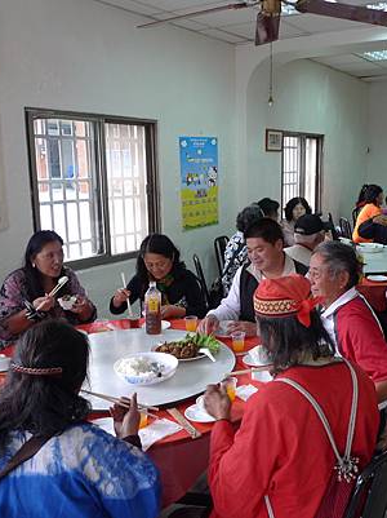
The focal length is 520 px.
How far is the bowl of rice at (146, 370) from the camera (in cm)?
193.4
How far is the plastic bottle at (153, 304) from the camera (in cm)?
243.6
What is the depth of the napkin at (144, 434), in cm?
161.6
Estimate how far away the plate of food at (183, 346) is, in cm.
217.6
